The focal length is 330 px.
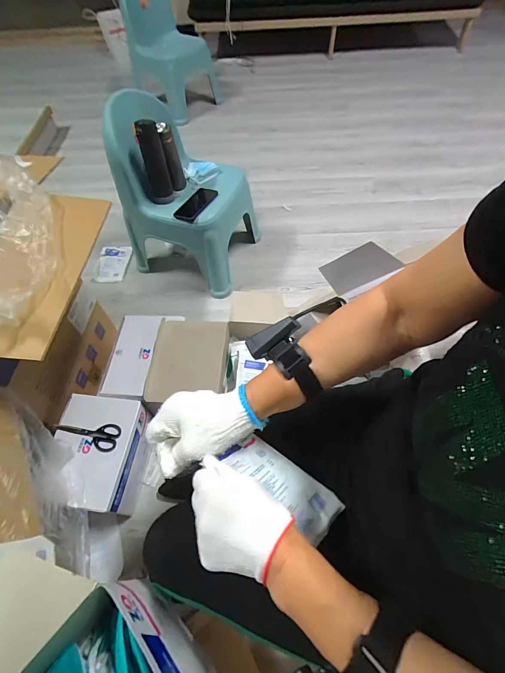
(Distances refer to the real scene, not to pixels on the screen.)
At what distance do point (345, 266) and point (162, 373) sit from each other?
57.5 centimetres

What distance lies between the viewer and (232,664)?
52.6 centimetres

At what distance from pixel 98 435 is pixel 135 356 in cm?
23.9

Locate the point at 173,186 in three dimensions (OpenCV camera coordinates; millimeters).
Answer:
(-273, -518, 1136)

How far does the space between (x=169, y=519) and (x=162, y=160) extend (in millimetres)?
1019

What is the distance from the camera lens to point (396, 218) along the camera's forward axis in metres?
1.555

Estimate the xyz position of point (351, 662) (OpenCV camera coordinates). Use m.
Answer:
(0.072, 0.237, 0.238)

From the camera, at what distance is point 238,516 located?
0.312 m

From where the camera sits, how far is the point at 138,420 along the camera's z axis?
0.876 metres

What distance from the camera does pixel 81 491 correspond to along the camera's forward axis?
29.66 inches

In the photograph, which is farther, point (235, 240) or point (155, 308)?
point (235, 240)

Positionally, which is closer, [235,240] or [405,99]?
[235,240]

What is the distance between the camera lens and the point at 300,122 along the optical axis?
2094mm

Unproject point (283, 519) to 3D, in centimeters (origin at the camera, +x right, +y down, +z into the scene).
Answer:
(2.9, 17.5, 31.4)

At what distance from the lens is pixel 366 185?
1.713m

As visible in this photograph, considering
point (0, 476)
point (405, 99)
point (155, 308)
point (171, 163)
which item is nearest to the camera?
point (0, 476)

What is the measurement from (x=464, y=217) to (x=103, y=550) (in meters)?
1.889

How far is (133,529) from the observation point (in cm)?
89.9

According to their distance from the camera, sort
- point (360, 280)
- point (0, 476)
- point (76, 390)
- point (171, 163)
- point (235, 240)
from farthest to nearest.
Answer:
point (235, 240) > point (171, 163) > point (76, 390) > point (360, 280) > point (0, 476)

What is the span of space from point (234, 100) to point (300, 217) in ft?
4.486

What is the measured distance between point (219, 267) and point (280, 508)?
1019 millimetres

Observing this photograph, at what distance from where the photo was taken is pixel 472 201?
1583mm

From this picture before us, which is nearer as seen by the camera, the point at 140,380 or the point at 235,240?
the point at 140,380
